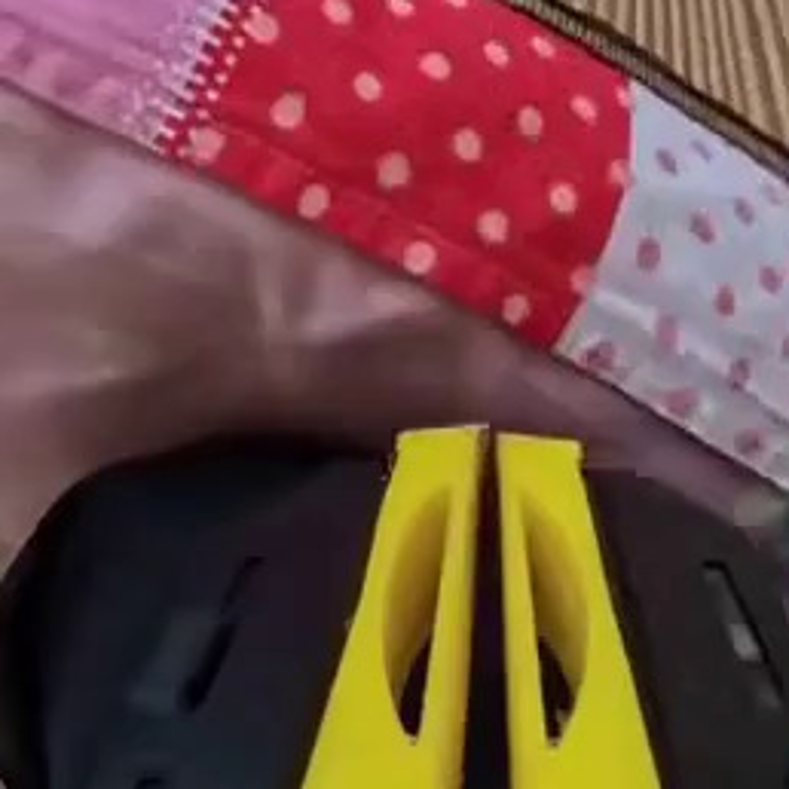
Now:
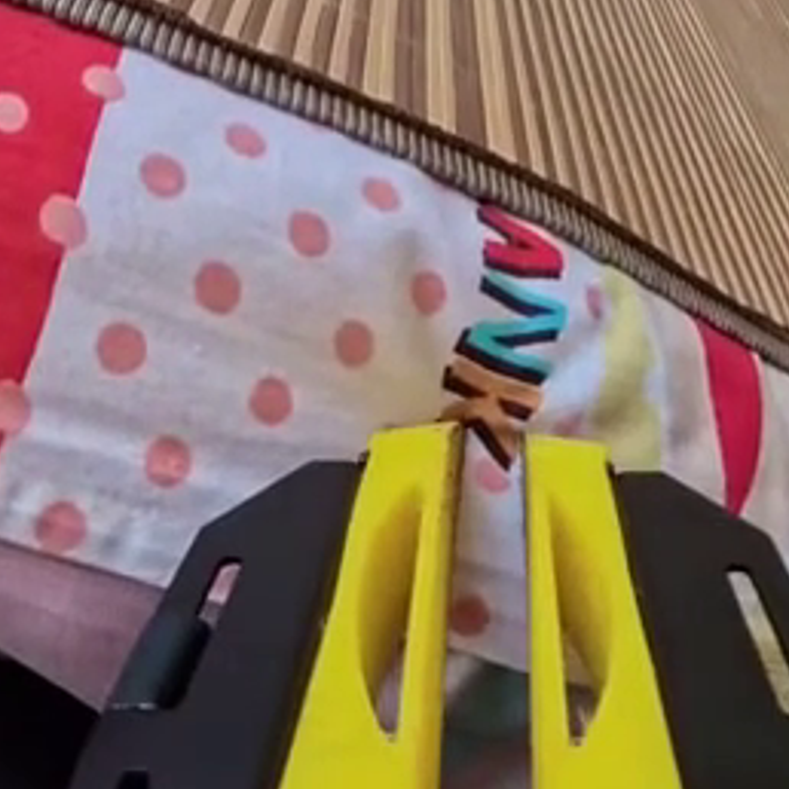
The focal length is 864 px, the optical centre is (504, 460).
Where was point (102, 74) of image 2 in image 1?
[624, 92]
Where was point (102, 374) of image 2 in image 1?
[641, 272]
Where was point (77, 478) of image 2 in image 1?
[619, 332]
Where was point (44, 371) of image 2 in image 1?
[607, 265]
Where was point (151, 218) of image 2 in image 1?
[661, 186]
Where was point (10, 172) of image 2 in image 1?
[586, 143]
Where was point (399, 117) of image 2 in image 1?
[775, 141]
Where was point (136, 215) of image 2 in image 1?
[653, 182]
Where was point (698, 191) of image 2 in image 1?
out of view
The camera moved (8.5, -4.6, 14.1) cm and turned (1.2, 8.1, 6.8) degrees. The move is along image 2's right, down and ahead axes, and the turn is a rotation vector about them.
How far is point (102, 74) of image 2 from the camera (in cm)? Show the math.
Match in image 1: (624, 92)
Lens distortion: too large to triangulate
Estimated depth: about 19.5 cm
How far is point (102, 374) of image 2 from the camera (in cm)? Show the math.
Match in image 1: (641, 272)
Lens distortion: too large to triangulate
Estimated depth: about 17.8 cm
